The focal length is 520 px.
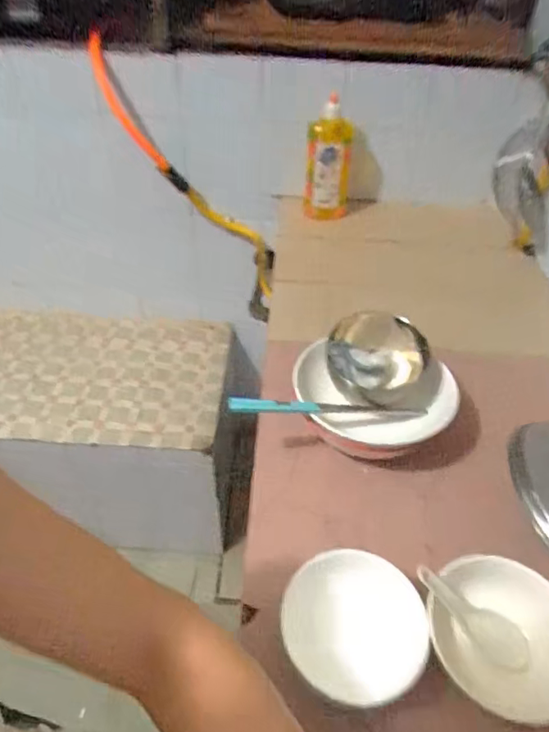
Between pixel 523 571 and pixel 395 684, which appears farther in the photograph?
pixel 523 571

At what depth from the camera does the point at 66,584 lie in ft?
0.869

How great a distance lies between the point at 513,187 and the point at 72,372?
95.7 cm

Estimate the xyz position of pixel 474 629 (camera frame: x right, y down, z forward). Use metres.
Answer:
(0.170, 0.223, 0.438)

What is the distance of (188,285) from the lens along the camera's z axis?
4.051 ft

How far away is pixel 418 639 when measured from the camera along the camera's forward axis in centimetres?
40.0

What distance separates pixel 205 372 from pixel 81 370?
0.279 metres

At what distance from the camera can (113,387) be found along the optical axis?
1.127 m

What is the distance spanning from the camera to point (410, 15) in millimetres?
630

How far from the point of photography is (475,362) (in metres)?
0.712

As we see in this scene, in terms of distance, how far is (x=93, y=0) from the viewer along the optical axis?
87.0cm

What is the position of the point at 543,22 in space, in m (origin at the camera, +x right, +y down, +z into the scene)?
(0.528, -0.674, 1.015)

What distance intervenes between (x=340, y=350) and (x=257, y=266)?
2.008ft

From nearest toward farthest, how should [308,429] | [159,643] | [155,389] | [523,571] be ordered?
[159,643] → [523,571] → [308,429] → [155,389]

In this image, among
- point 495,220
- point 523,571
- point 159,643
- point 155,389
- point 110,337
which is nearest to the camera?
point 159,643

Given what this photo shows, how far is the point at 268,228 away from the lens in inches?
43.52

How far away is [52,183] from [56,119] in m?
0.170

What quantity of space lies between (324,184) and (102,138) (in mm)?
416

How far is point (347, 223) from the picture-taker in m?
0.996

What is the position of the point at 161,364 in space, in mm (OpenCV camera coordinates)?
(-271, -3, 1235)

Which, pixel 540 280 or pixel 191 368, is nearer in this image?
pixel 540 280

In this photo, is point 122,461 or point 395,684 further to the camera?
point 122,461

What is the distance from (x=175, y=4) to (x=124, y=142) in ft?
0.946
